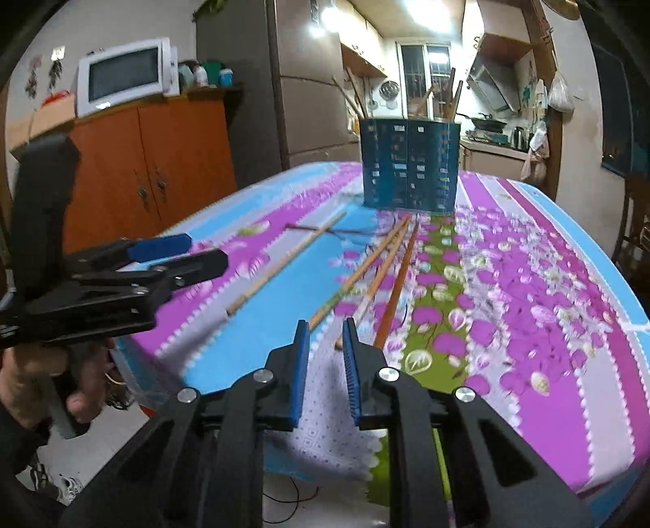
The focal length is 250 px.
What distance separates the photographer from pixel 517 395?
0.340 ft

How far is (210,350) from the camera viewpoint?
0.162 metres

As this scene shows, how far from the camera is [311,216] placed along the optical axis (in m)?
0.370

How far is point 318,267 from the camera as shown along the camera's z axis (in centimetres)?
24.6

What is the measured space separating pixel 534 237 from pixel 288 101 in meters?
0.966

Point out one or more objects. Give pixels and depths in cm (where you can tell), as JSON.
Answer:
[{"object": "orange cabinet", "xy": [150, 171], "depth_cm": 65.8}, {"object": "microwave", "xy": [126, 77]}]

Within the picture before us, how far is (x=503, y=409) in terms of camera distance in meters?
0.099

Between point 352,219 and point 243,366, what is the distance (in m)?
0.254

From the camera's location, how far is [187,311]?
203 millimetres

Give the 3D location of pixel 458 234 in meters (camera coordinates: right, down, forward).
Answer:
(0.168, -0.044, 0.284)

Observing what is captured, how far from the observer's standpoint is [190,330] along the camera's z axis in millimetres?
181

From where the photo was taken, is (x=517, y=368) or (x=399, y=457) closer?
(x=399, y=457)

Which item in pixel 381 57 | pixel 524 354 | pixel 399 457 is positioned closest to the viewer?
pixel 399 457

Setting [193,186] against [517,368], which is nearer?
[517,368]

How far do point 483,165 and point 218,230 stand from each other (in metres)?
1.689

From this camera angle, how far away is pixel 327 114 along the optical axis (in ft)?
3.540

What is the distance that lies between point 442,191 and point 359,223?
13.2cm

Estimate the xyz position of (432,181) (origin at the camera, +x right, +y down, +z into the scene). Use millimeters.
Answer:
(150, -123, 315)
